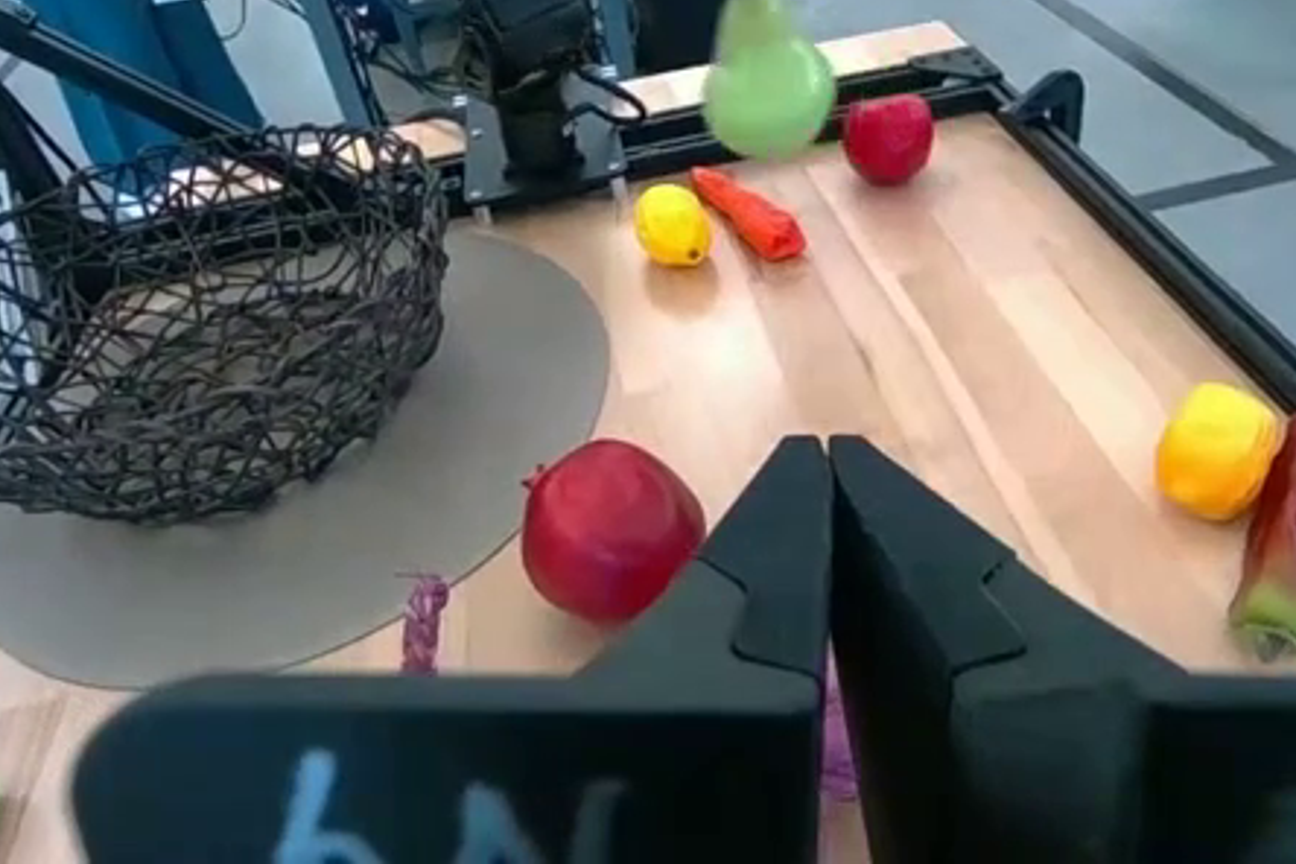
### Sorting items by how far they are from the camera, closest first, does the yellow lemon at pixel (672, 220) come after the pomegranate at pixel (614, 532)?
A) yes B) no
A

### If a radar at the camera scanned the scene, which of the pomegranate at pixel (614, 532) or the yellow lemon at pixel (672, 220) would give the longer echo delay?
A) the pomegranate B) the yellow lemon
B

